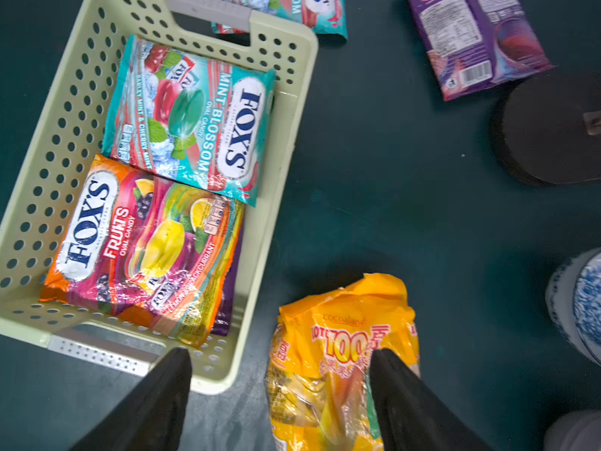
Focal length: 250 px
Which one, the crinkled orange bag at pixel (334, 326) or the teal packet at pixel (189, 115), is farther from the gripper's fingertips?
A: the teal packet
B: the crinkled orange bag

A

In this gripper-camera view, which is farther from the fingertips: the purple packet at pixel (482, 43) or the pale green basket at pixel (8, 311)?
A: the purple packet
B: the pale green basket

A

